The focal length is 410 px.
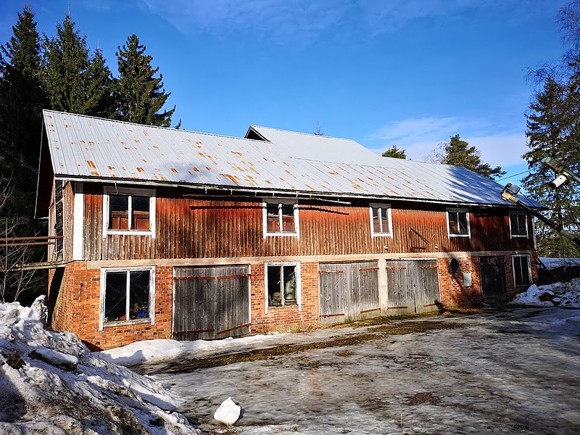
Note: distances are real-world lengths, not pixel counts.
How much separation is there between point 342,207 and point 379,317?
5286 mm

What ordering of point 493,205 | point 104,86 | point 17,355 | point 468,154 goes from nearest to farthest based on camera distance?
point 17,355 < point 493,205 < point 104,86 < point 468,154

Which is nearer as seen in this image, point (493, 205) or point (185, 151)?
point (185, 151)

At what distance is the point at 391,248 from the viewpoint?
64.0 ft

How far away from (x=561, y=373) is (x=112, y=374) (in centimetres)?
900

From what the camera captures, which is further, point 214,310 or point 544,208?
point 544,208

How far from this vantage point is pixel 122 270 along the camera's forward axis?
1334 cm

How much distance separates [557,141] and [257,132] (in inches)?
976

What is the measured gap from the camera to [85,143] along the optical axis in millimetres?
15258

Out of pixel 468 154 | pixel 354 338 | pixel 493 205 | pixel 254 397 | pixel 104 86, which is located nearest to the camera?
pixel 254 397

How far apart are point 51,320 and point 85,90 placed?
57.7 feet

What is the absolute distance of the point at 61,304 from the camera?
15.1 metres

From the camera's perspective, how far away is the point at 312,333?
50.8ft

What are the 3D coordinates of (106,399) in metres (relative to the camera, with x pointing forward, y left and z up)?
(5.50, 2.44, -2.42)

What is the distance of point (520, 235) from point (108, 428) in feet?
85.6

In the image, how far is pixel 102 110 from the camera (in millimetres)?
31703

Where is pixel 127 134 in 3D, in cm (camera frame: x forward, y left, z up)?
(1750, 691, 353)

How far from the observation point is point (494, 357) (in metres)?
10.3

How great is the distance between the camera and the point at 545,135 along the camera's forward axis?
4041 centimetres

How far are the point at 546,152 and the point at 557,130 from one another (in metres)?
8.93

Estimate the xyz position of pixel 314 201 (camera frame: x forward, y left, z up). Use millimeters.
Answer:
(17578, -1036, 665)

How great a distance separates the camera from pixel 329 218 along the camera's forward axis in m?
17.9

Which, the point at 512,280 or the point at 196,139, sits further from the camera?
the point at 512,280
